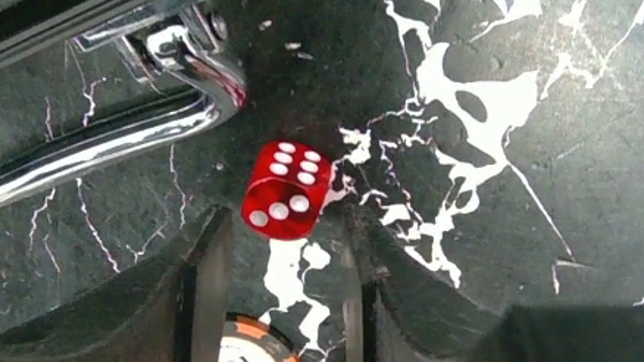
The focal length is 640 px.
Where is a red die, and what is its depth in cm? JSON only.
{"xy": [290, 178], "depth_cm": 15.1}
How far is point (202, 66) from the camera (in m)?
0.122
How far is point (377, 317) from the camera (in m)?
0.083
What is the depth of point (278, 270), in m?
0.177
